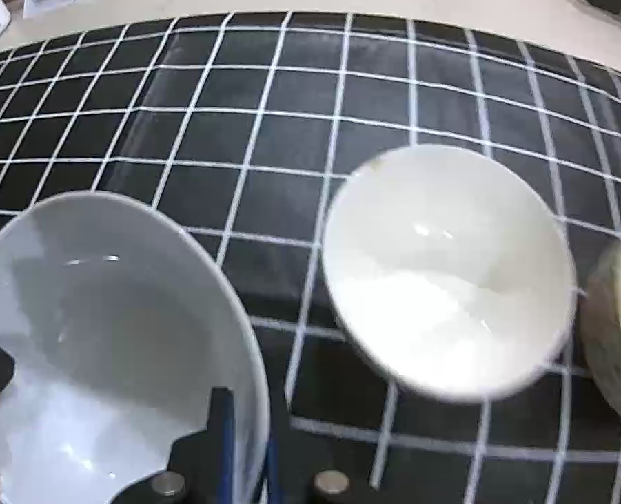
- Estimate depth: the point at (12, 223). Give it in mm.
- Roughly 110 mm.
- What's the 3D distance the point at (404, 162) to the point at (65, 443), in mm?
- Roughly 184 mm.
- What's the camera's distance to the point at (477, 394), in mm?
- Roughly 142 mm.
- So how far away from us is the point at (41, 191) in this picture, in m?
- Roughly 0.256 m.
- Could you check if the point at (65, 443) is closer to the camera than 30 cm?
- Yes.
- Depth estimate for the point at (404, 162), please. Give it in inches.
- Roughly 7.3 in.
